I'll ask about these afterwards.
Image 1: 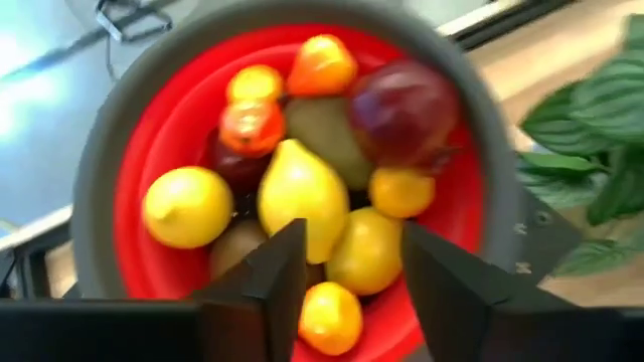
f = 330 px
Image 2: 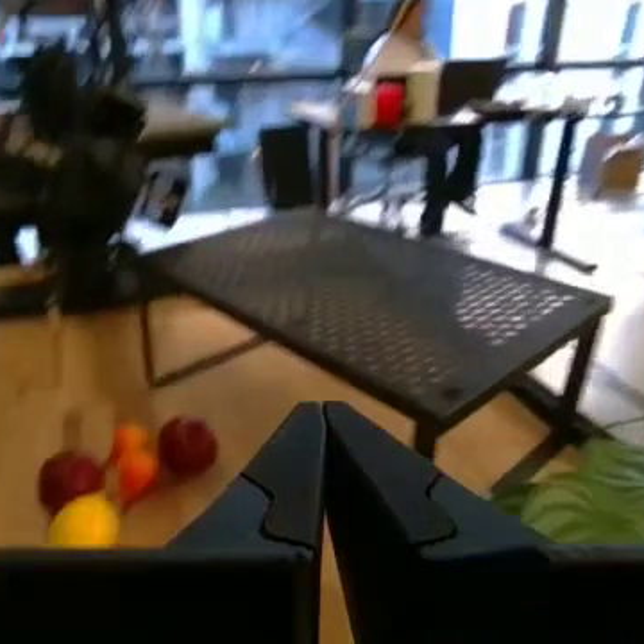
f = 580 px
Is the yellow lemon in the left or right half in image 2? Left
